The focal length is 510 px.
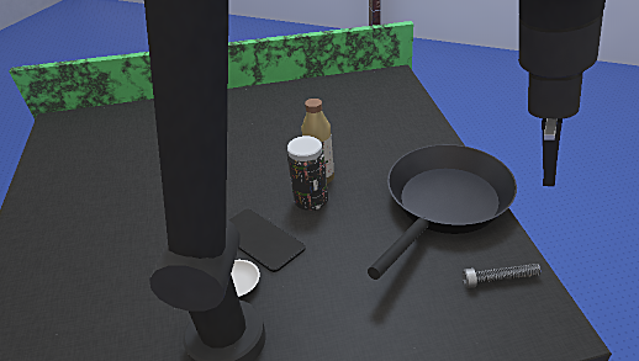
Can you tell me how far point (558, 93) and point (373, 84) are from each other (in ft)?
3.077

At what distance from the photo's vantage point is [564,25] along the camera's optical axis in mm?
378

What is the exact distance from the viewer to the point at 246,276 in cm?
84.9

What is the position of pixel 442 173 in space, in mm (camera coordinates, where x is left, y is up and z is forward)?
(-250, 15, 1022)

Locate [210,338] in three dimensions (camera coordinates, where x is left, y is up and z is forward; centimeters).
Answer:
(14.6, -21.3, 69.5)

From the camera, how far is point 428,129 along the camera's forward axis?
3.792ft

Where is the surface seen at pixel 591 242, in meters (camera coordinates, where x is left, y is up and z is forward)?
(-1.023, -0.229, 1.809)

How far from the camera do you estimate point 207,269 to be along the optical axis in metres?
0.593

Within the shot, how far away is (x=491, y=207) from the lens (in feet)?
3.049

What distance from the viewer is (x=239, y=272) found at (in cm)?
85.7

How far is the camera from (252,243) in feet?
2.965

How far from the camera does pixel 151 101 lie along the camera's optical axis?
133.9 cm

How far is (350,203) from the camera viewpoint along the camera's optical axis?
3.205 feet

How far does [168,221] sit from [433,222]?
0.455m

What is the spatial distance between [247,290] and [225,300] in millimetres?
165

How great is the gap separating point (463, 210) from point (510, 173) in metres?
0.117
